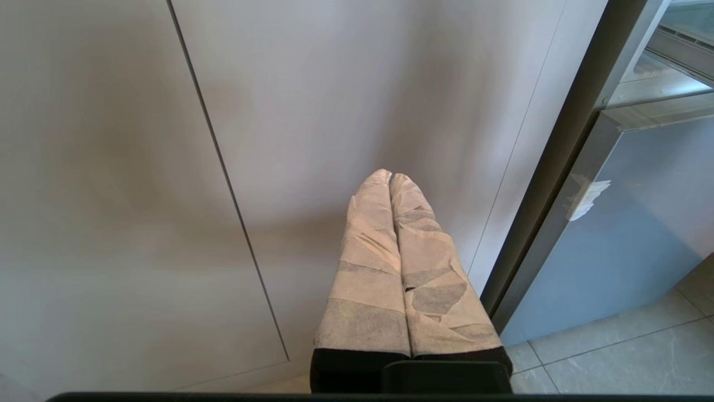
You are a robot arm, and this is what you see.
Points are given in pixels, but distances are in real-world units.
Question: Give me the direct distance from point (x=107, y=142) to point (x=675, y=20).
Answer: 75.6cm

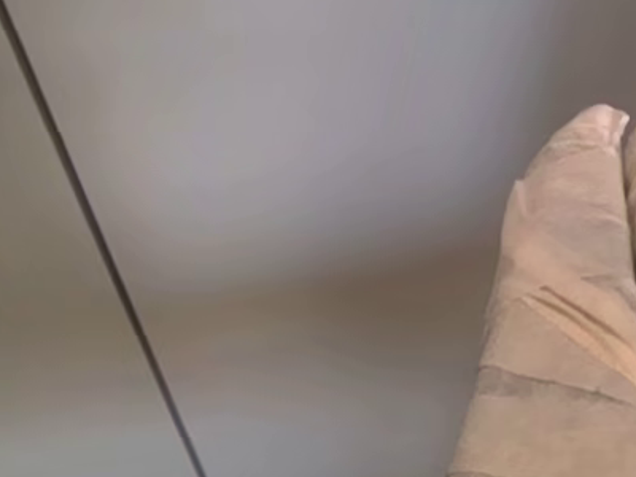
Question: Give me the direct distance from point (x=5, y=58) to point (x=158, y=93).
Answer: 6.1cm

